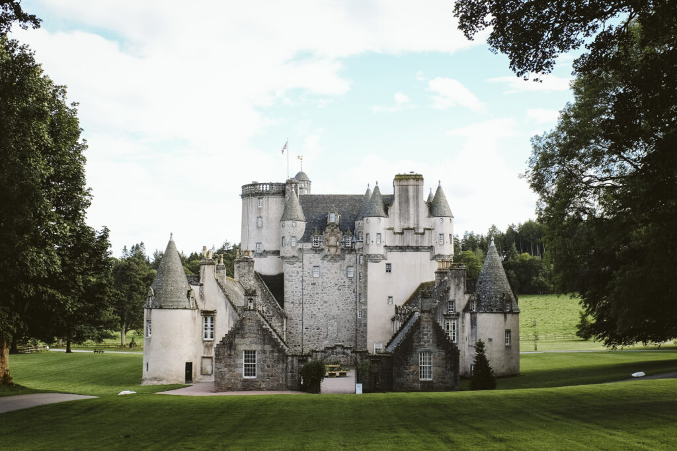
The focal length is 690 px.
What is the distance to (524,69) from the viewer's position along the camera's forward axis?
67.5ft

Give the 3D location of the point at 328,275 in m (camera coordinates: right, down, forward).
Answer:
(-0.99, 4.80, 66.88)

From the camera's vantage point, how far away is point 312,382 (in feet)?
126

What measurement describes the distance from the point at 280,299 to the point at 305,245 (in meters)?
5.77

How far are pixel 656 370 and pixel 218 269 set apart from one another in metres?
30.9

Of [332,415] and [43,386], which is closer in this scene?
[332,415]

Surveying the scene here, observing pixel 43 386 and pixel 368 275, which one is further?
pixel 368 275

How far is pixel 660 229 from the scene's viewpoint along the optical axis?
77.9 feet

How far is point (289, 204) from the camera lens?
2685 inches

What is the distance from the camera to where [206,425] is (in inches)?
924

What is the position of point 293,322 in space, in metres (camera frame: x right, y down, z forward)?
(-4.32, 9.28, 66.00)

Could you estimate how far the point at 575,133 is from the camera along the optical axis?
34344 mm

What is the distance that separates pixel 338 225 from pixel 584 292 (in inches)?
1130

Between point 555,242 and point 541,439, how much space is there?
18474mm

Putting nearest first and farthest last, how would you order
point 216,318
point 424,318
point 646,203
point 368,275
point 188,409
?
point 646,203 → point 188,409 → point 424,318 → point 216,318 → point 368,275

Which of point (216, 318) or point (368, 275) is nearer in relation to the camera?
point (216, 318)

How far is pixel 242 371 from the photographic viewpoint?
39969 millimetres

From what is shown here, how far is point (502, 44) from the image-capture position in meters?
20.3

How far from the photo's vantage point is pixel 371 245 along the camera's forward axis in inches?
2562

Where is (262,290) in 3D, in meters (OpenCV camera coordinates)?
(-6.99, 6.04, 63.78)

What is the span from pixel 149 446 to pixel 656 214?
1807cm

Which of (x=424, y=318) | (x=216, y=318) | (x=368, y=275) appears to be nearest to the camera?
(x=424, y=318)

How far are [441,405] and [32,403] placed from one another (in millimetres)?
17743
